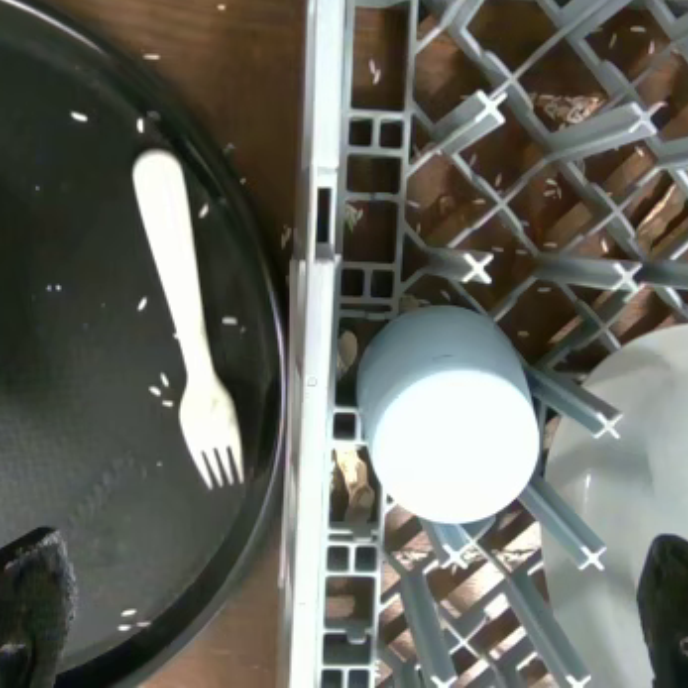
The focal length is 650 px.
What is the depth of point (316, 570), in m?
0.227
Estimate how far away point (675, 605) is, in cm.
8.5
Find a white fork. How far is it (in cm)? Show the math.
Position in the image: (209, 419)
Edge pixels: (154, 152), (221, 484)
Size in the image = sqrt((221 - 154)^2 + (484 - 152)^2) = 339 px
True size: about 16.0 cm
Distance from the camera = focal length * true size / size in the image = 650 * 16.0 / 339 = 30.7 cm
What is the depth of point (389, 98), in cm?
29.4
